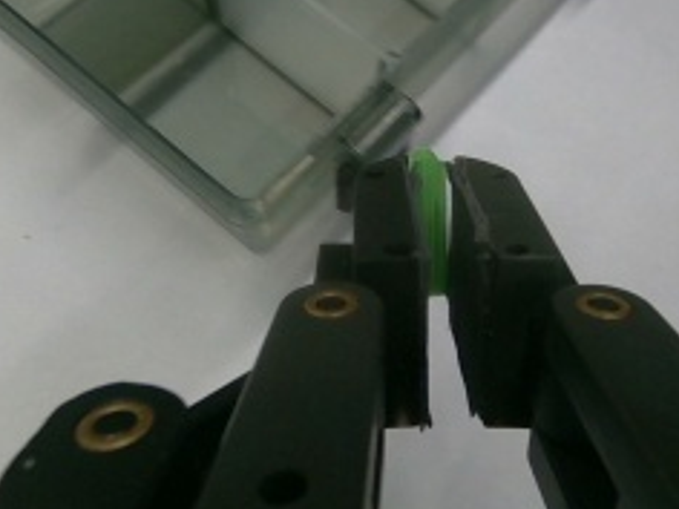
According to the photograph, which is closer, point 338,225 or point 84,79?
point 84,79

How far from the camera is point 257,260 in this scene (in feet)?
0.57

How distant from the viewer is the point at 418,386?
0.09m

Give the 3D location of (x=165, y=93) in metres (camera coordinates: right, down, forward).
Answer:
(-0.050, -0.047, 0.187)

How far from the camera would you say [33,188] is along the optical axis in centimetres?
17.7

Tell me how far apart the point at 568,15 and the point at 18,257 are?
0.18m

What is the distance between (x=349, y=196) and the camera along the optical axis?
0.17 meters

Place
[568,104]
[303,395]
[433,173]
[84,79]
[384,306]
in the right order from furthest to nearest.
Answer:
1. [568,104]
2. [84,79]
3. [433,173]
4. [384,306]
5. [303,395]

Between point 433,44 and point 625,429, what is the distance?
0.12m

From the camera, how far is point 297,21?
6.35 inches

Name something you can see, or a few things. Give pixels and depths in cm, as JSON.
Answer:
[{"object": "box", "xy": [217, 53], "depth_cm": 19.2}]

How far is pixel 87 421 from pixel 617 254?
0.15 meters

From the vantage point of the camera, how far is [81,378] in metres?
0.16

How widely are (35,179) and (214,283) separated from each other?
0.06 metres

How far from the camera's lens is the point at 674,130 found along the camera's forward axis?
18.9cm

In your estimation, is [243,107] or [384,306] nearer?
[384,306]

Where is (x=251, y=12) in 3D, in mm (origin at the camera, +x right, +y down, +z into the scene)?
(-24, -66, 175)

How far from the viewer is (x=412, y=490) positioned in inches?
6.04
